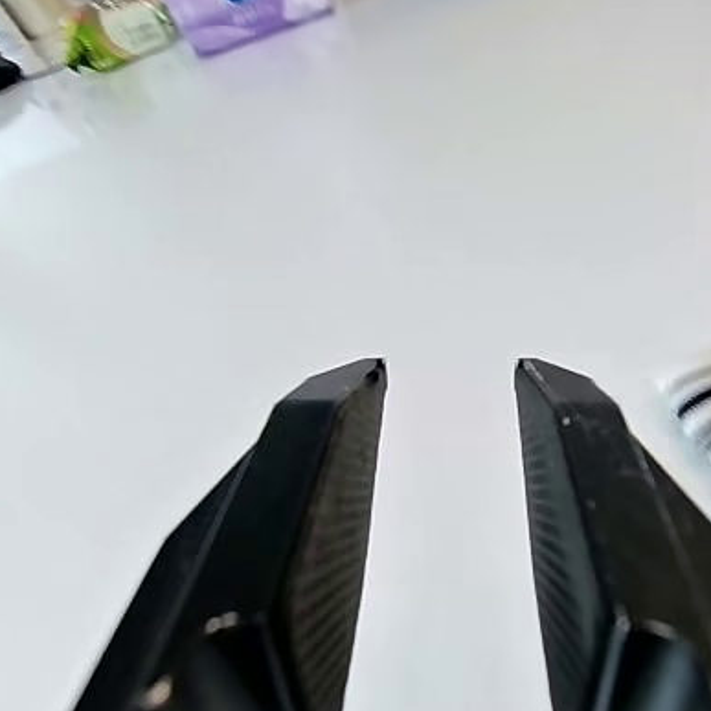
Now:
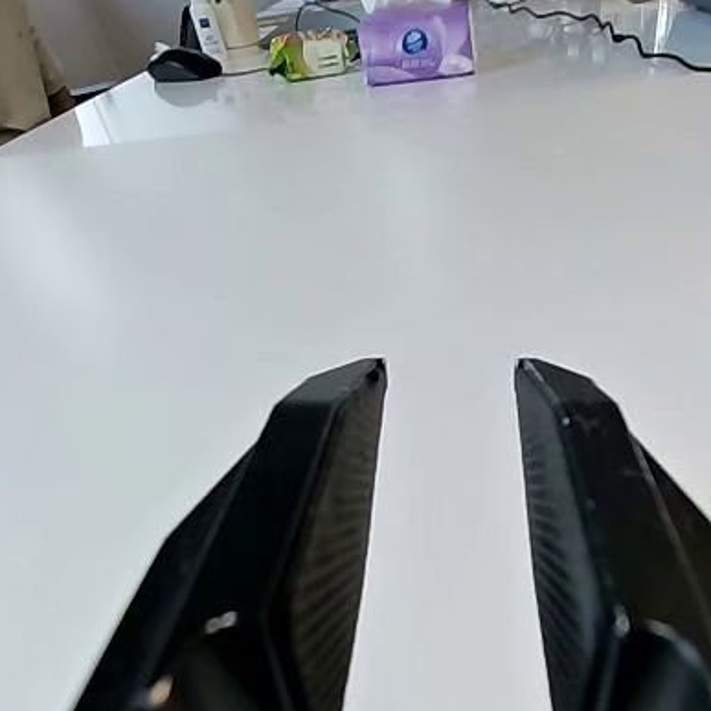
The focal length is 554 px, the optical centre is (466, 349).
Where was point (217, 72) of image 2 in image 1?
[17, 77]
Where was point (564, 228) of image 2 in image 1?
[489, 272]
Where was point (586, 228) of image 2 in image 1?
[523, 266]
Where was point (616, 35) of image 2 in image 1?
out of view
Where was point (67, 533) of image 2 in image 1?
out of view
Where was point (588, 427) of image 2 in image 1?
on the gripper
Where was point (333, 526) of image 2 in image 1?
on the gripper
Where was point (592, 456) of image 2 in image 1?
on the gripper
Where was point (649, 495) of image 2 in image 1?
on the gripper
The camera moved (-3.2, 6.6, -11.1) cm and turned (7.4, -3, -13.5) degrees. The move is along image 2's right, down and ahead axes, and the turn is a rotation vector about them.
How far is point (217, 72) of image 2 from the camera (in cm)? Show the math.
In image 1: (17, 77)
Lens distortion: small
Without the rotation = (17, 77) rotated by (-7.4, 3, 13.5) degrees = (148, 85)
Disparity in x = 148 - 217 = -69 px
Pixels from centre = 148 - 466 = -318 px
Depth = (focal length · move right - pixels from centre · move ahead) / disparity = (554 · (-3.2) - (-318) · (-11.1)) / (-69) = (-1772.8 - 3529.8) / (-69) = -5302.6 / (-69) = 76.8 cm
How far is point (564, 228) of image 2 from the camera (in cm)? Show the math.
In image 1: (489, 272)
Lens distortion: small
Without the rotation = (489, 272) rotated by (-7.4, 3, 13.5) degrees = (527, 354)
Disparity in y = 354 - 228 = 126 px
Pixels from centre = 354 - 349 = 5 px
Depth = (focal length · move down - pixels from centre · move ahead) / disparity = (554 · 6.6 - 5 · (-11.1)) / 126 = (3656.4 - (-55.5)) / 126 = 3711.9 / 126 = 29.5 cm
